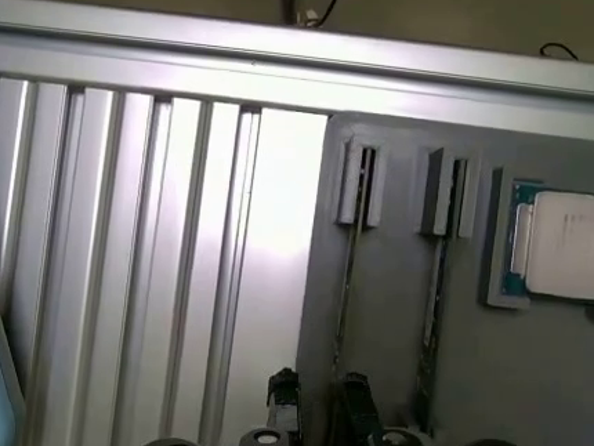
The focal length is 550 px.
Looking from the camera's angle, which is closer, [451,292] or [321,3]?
[451,292]

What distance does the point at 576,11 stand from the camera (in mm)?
1109

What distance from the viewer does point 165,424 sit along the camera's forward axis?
0.780ft

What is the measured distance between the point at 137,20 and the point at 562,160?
7.69 inches

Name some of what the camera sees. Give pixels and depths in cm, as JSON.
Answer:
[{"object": "grey parts holder", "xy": [384, 351], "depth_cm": 23.1}, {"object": "square silver processor", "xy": [571, 246], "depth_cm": 22.1}]

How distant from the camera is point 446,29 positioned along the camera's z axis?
109.8 centimetres

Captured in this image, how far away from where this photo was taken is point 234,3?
42.52 inches

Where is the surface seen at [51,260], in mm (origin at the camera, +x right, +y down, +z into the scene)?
(-110, 17, 238)

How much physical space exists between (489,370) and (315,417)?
0.076m

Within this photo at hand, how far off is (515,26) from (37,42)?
42.08 inches

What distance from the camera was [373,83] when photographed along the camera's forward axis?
24.7cm

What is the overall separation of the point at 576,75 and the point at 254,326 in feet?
0.594

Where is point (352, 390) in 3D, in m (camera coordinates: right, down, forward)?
(0.015, 0.046, 0.149)

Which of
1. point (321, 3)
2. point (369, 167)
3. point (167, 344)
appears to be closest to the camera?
point (369, 167)

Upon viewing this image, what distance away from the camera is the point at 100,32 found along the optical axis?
0.239m

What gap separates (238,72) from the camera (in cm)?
24.2

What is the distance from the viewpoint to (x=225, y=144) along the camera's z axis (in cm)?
24.2
